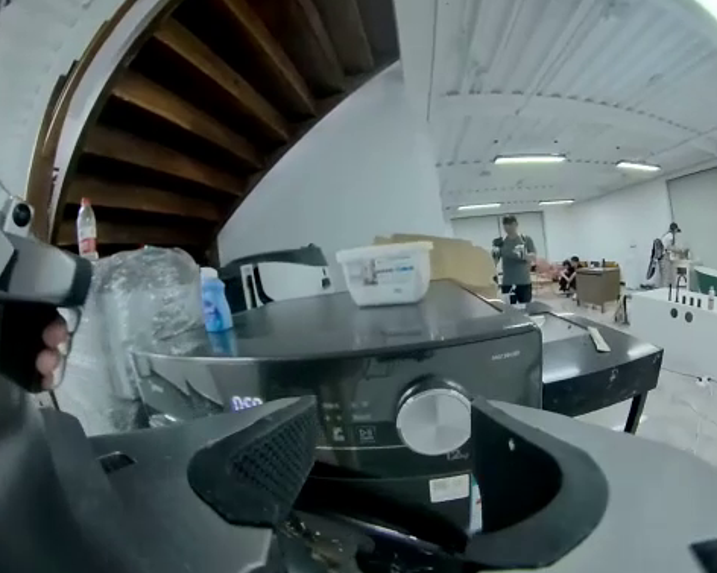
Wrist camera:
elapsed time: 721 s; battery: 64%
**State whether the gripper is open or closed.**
The gripper is open.

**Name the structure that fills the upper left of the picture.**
It is a curved staircase with wooden steps, seen from below.

**farther from camera: pixel <295, 137> or the dial at <435, 420>?**
I'd go with pixel <295, 137>.

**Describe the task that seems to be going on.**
The gripper seems to be reaching for the round silver knob on the front of a black appliance, perhaps to turn it.

**Report the depth value at pixel <245, 344>. Roughly is fine.**
Approximately 0.3 m.

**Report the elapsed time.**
The elapsed time is 721 s.

**Which is farther out, pixel <556, 348> or pixel <356, 166>?**
Pixel <356, 166> is further away.

**Estimate how far pixel <356, 166> lies from the dial at <435, 420> in the physical scene. Roughly is fine.**
Looks like 1.7 m.

